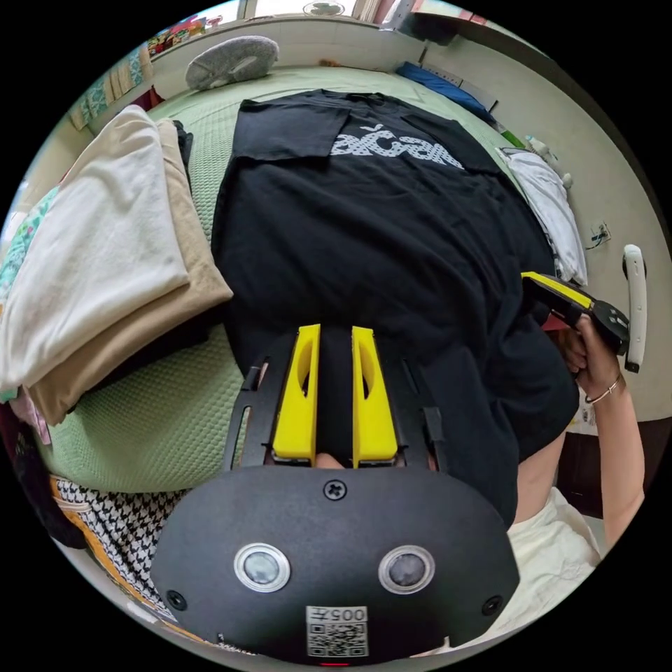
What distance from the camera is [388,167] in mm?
214

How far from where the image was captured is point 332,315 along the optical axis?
0.177 meters

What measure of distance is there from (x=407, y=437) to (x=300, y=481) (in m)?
0.041

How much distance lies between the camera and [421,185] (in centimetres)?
21.6

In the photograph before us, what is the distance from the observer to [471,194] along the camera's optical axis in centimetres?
22.7

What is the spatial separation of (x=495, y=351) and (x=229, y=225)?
1.100 feet

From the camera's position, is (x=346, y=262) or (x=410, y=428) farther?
(x=346, y=262)

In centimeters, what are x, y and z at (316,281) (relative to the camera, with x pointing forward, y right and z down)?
(17.6, -2.1, -5.5)

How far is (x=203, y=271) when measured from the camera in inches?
5.06

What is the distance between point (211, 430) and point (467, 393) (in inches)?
10.43

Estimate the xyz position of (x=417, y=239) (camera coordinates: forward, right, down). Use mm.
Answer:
(195, 89, -116)

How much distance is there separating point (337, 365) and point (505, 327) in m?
0.219

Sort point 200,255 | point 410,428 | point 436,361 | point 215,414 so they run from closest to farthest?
point 410,428
point 200,255
point 215,414
point 436,361

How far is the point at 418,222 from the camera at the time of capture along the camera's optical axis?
20.1 centimetres

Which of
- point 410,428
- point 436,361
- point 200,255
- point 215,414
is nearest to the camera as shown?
point 410,428

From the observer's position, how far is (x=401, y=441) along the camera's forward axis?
6.5cm

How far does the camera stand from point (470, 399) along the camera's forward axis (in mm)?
177

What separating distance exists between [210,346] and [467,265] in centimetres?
29.7

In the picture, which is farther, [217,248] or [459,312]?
[459,312]

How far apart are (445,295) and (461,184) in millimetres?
239

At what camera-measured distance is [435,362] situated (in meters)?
0.186

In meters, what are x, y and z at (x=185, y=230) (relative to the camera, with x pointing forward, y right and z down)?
(0.121, -0.132, -0.094)

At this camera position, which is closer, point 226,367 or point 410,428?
point 410,428
